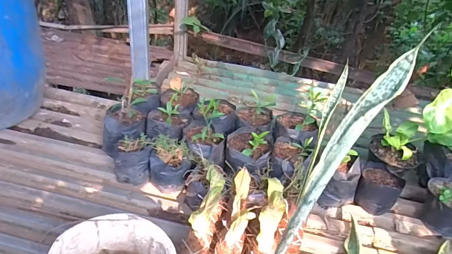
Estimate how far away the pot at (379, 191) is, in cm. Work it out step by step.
Opposite edges: (385, 165), (363, 209)
True size ≈ 16.3 cm
Size in pixels = √((385 − 363)² + (209 − 165)²) = 49 px
Focal length ≈ 330 px
Distance = focal length × true size / size in pixels = 330 × 16.3 / 49 = 109.8 cm
